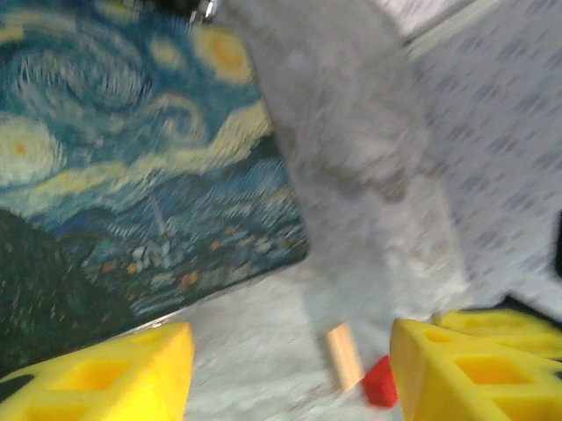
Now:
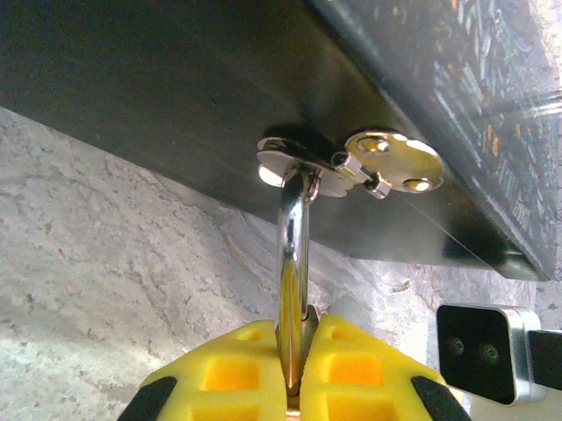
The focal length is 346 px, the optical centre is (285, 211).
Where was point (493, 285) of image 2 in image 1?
[380, 230]
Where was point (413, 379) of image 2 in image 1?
on the gripper
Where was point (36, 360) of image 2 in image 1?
out of view
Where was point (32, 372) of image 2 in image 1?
out of view
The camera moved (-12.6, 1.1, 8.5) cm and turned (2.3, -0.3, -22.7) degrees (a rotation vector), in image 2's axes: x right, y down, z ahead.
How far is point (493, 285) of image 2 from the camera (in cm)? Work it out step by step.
Match in image 1: (380, 230)
Lens distortion: small
Without the rotation = (380, 230) rotated by (-2.3, 0.3, 22.7) degrees = (365, 279)
Disparity in x = 365 - 493 = -128 px
Pixels from centre = 365 - 285 = 80 px
Depth = (focal length × move right - pixels from centre × move ahead) / disparity = (346 × (-12.6) - 80 × 8.5) / (-128) = (-4359.6 - 680) / (-128) = -5039.6 / (-128) = 39.4 cm
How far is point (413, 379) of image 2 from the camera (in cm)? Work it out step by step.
Match in image 1: it moves with the camera, so can't triangulate
Depth ≈ 6.1 cm
